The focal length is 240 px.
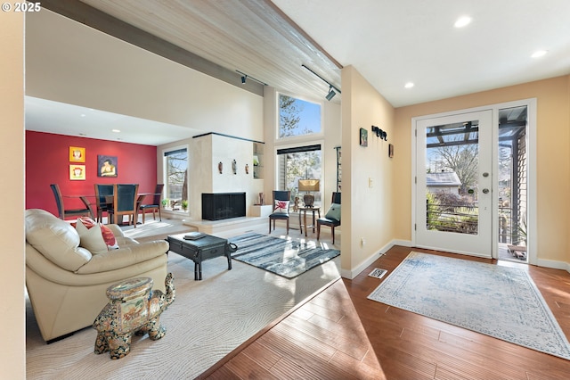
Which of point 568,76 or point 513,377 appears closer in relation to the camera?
point 513,377

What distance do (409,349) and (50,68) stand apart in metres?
5.56

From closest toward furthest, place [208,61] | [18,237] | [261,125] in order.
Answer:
[18,237] → [208,61] → [261,125]

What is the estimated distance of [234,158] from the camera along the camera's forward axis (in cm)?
633

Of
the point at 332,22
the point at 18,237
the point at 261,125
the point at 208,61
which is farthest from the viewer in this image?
the point at 261,125

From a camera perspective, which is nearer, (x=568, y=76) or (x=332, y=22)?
(x=332, y=22)

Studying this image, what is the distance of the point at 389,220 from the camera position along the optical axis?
439cm

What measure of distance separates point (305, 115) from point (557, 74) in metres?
4.50

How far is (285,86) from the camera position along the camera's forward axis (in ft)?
16.7

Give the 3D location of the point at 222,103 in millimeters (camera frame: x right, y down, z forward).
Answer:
(-1536, -2103, 5852)

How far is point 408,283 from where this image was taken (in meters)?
2.82

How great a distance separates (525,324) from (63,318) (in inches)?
146

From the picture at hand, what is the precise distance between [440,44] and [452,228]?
2.88 m

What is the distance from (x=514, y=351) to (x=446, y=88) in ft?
11.2

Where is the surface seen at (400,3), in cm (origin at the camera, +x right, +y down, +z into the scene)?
(94, -152, 195)

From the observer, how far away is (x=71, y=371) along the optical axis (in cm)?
153

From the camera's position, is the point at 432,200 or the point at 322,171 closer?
the point at 432,200

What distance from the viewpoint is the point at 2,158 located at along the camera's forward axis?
0.69 m

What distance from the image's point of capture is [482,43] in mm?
2490

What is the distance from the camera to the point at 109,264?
1974mm

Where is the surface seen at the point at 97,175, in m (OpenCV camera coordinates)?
(-4.94, -0.39, 6.30)

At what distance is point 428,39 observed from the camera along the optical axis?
2439 millimetres

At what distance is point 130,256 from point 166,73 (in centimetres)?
407
